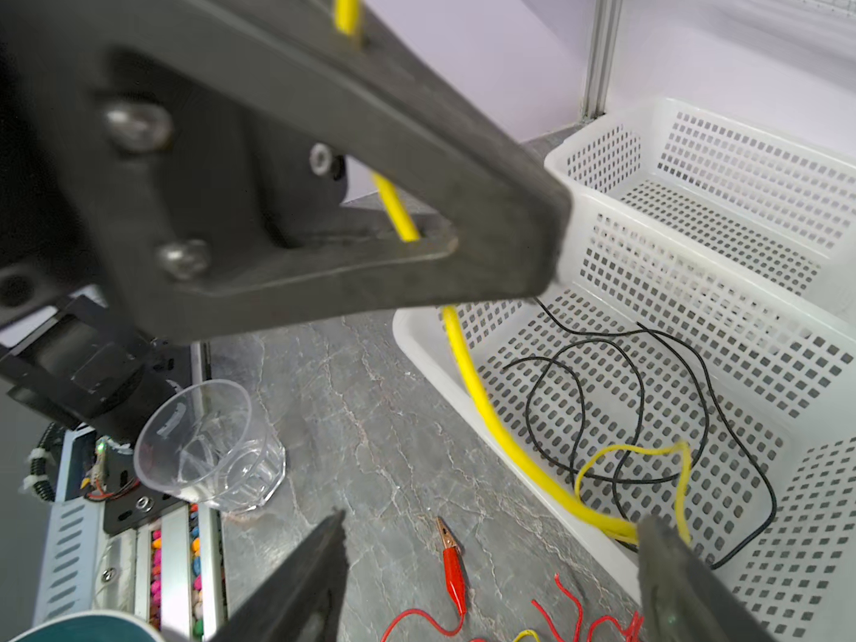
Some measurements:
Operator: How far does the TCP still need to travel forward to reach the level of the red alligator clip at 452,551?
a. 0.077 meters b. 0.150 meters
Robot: b.
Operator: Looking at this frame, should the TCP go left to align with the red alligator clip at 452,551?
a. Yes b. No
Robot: a.
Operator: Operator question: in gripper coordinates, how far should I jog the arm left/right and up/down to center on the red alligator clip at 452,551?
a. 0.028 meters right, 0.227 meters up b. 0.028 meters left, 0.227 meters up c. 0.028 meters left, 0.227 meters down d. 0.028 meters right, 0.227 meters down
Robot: c.
